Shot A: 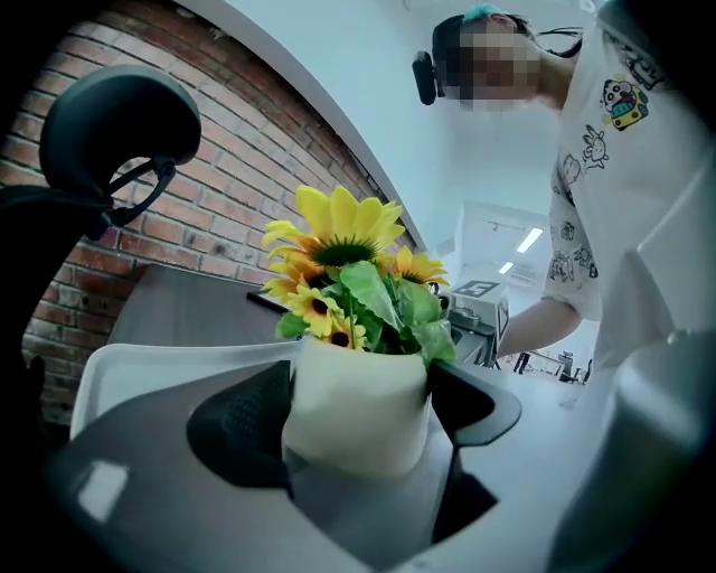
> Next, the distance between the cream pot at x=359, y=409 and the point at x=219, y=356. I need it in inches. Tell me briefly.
Somewhere around 5.5 inches.
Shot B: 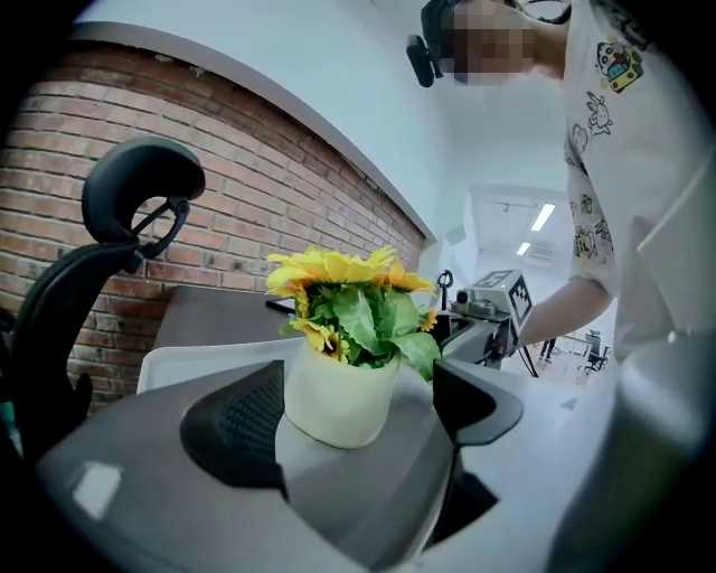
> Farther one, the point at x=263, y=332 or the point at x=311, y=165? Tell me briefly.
Probably the point at x=311, y=165.
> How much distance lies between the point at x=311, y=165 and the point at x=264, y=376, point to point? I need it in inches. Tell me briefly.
Roughly 29.5 inches.
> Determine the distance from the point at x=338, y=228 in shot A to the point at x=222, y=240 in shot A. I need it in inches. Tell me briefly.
19.7 inches or so.
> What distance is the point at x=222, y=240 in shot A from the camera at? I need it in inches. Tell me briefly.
I'd say 15.6 inches.
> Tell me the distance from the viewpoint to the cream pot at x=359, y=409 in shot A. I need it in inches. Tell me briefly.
It's roughly 3.1 inches from the lens.
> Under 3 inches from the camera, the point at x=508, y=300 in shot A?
No.
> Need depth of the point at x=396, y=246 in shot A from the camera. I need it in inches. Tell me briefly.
50.7 inches.
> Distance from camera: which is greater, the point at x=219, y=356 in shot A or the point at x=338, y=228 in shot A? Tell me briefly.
I'd go with the point at x=219, y=356 in shot A.
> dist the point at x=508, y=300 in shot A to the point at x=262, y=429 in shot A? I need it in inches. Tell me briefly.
approx 11.2 inches
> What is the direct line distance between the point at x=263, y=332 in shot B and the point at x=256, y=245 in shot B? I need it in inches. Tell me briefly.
roughly 13.8 inches
